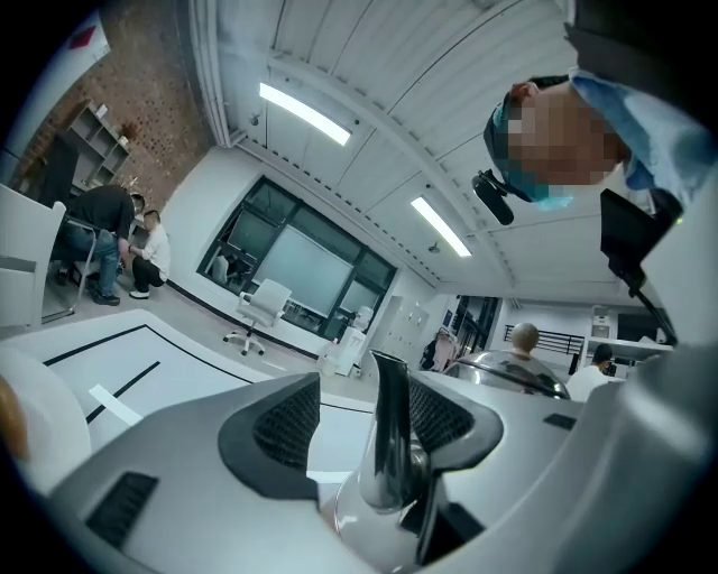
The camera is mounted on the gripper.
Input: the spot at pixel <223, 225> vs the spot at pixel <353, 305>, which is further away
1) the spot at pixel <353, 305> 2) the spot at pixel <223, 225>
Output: 1
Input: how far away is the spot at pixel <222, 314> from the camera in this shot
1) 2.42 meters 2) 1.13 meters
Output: 1
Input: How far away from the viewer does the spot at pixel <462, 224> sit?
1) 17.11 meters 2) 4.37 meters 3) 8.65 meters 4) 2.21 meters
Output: 4
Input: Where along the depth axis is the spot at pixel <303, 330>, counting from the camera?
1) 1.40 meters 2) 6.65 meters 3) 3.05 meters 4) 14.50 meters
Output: 3
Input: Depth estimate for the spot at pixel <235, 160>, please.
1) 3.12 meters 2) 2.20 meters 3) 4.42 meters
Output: 2
